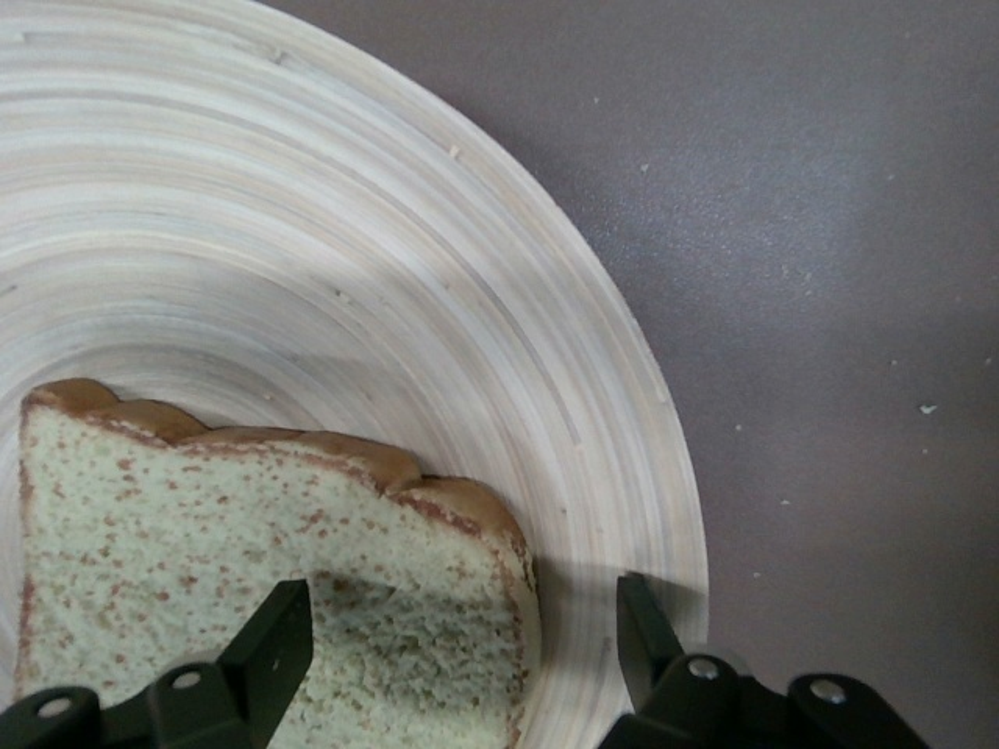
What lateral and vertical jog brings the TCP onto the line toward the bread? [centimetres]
Left by 7.8 centimetres / up by 2.2 centimetres
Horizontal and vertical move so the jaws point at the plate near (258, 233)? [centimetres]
Left by 5.0 centimetres / up by 9.7 centimetres
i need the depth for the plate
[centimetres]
15.1 centimetres
